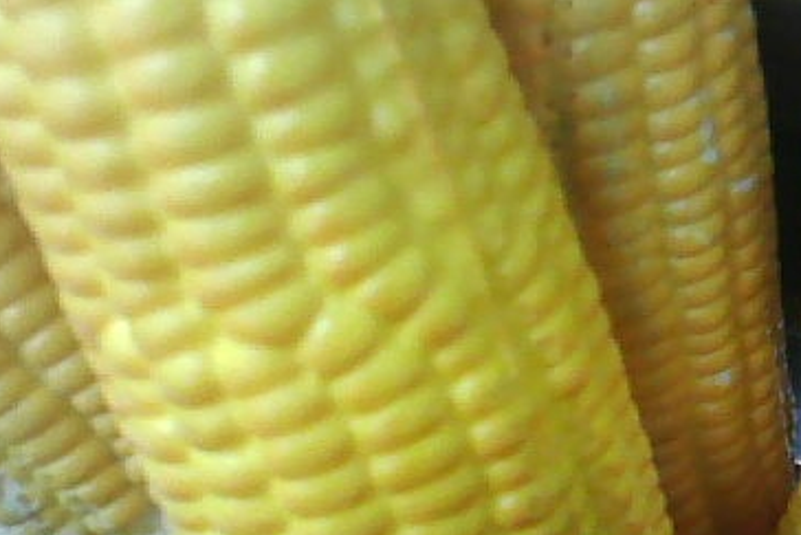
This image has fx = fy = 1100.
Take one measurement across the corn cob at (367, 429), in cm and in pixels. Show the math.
Real size: about 4.0 cm
Edges: (169, 517), (604, 325)
Apparent size = sqrt((604 - 169)^2 + (517 - 325)^2) = 475 px
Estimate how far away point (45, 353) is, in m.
0.103
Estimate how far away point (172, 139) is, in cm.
7.1
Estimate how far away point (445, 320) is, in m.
0.081
